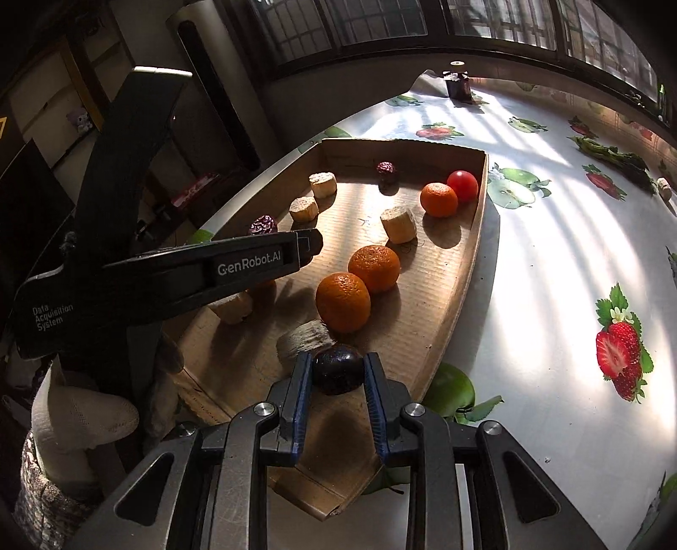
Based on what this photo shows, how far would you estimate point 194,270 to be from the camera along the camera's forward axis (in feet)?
0.227

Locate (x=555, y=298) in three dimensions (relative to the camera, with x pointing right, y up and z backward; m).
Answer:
(0.155, -0.005, -0.134)

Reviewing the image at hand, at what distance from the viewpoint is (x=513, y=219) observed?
0.185 metres

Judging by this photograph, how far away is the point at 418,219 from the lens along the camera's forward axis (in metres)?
0.209

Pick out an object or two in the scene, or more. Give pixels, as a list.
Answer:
- light knitted glove (81,417)

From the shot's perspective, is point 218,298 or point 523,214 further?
point 523,214

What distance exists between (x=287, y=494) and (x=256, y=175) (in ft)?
6.542

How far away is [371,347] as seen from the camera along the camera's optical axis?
0.155m

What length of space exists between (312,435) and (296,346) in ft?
0.174

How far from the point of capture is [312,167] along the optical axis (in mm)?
294

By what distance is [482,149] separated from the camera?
26.3cm

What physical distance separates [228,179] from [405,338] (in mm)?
1448

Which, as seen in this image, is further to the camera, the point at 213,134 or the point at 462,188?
the point at 213,134

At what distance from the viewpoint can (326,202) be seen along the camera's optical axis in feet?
0.847

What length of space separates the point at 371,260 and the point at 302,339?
0.209ft

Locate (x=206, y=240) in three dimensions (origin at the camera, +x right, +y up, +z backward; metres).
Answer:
(-0.145, 0.059, -0.266)

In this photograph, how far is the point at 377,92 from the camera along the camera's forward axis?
1.123 m

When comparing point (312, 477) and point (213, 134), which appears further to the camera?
point (213, 134)
